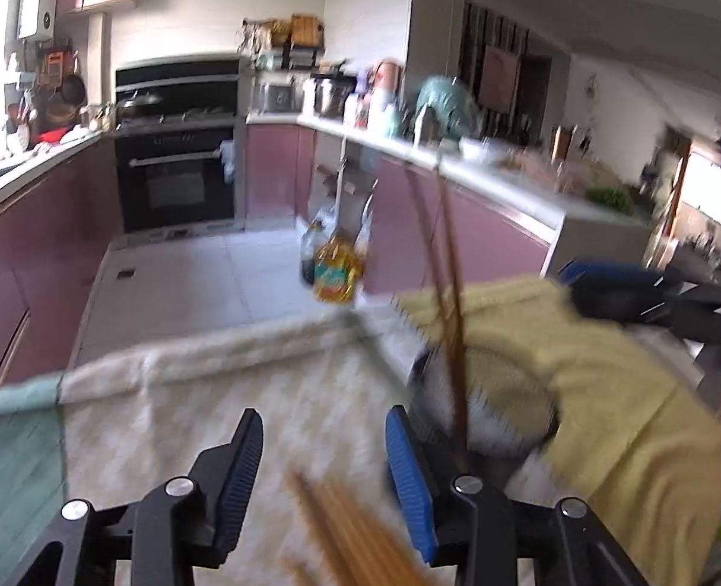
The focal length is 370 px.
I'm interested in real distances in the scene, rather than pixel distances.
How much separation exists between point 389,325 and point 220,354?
170 mm

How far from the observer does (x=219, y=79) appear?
210.5 centimetres

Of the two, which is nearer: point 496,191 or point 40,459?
point 40,459

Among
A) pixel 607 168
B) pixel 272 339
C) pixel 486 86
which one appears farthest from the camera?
pixel 486 86

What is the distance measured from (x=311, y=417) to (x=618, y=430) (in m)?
0.307

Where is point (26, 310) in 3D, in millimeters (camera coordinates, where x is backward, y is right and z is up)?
(-721, -952, -25)

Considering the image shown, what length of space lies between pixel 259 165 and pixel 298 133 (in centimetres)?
32.2

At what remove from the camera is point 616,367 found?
0.371 metres

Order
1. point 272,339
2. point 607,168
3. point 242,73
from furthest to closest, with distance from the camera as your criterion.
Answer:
point 242,73
point 607,168
point 272,339

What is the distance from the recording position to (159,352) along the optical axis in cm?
27.8

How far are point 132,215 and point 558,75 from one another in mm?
4721

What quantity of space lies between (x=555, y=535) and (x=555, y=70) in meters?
4.967

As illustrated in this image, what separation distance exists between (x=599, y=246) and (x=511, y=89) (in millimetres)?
3368

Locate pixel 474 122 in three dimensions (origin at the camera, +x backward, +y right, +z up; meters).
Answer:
(-1.560, 0.558, 0.818)

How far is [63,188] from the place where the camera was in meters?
1.101

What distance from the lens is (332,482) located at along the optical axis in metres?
0.222

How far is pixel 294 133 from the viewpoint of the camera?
2.167 m

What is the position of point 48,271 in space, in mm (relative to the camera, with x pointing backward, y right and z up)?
(-935, -1080, 106)

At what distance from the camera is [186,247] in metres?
2.078

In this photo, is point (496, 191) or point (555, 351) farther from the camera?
point (496, 191)

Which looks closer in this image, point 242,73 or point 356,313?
point 356,313

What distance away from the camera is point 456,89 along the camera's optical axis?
147.3cm

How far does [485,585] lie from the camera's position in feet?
0.149
